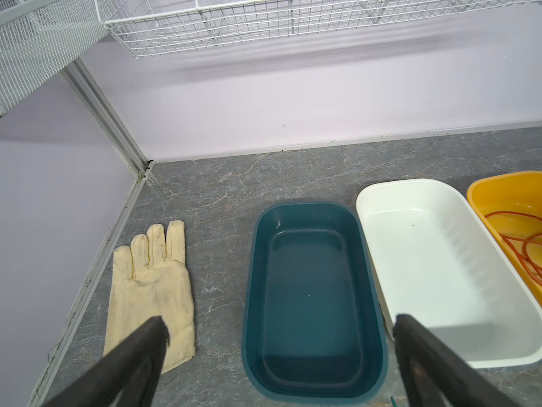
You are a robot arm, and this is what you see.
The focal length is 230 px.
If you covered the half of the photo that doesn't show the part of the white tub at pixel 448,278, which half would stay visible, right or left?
right
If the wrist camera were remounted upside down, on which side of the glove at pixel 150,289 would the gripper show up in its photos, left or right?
left
